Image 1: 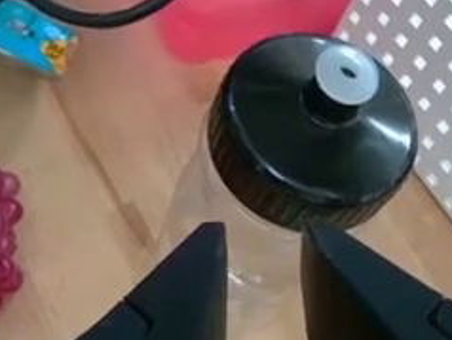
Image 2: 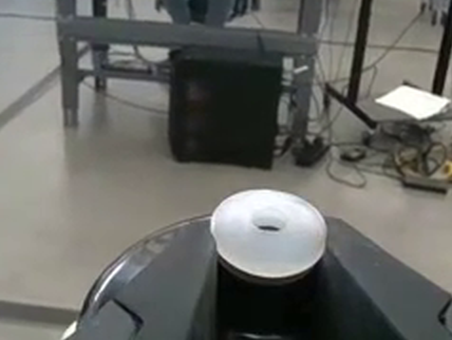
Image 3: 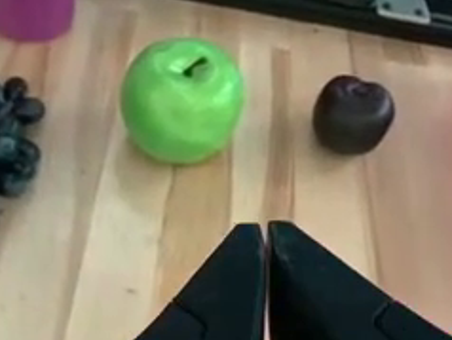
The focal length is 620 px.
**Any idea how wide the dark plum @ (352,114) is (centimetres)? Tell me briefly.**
Just about 5.5 centimetres.

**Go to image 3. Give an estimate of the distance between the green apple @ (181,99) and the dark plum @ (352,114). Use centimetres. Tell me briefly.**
Approximately 12.6 centimetres.

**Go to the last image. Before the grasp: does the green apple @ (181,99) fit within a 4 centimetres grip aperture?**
No.

